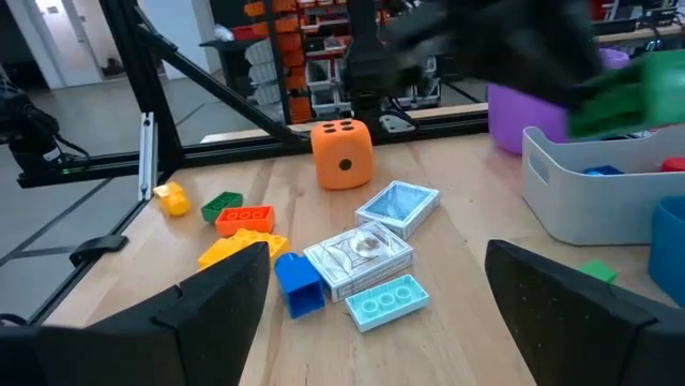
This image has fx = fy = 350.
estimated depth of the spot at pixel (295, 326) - 29.0 cm
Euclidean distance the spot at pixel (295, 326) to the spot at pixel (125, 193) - 260.1 cm
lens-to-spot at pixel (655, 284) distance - 28.8 cm
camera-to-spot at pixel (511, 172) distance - 48.7 cm
